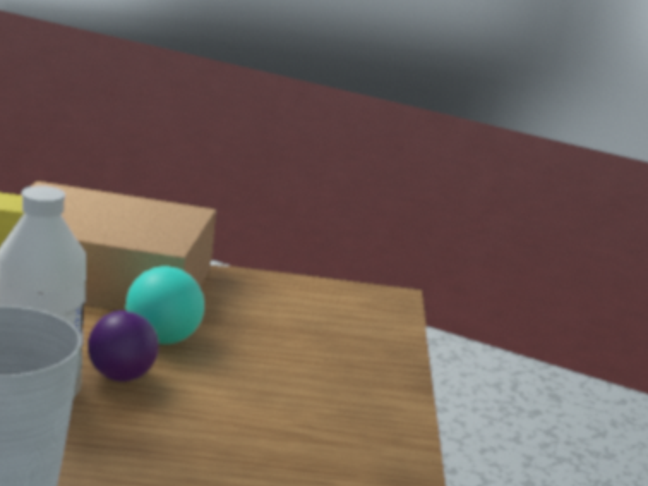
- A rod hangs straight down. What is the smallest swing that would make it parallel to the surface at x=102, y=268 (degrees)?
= 0
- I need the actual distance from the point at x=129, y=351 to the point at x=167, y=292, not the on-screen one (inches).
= 3
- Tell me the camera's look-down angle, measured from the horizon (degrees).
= 21
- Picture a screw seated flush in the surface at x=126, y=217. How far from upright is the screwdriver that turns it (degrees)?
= 0
